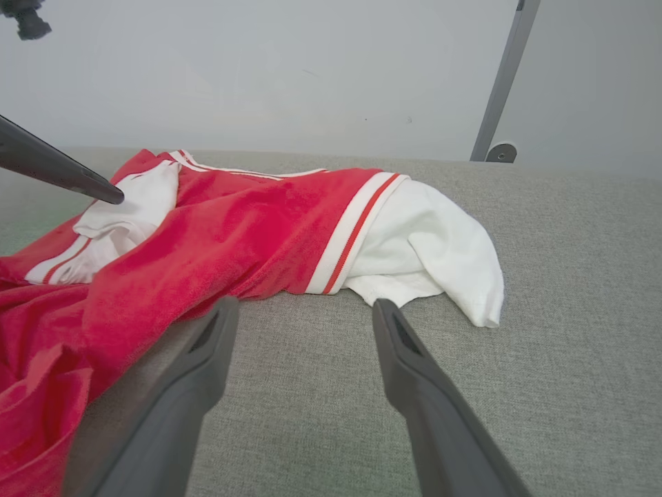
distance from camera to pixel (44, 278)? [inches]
Roughly 8 in
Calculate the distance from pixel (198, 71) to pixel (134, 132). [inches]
Roughly 7 in
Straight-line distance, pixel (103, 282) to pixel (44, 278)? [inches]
Roughly 2 in
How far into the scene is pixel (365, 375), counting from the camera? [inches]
Roughly 7 in
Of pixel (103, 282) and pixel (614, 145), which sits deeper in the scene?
Pixel (614, 145)
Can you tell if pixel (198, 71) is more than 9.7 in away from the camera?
Yes
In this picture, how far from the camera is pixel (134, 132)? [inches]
Roughly 22 in
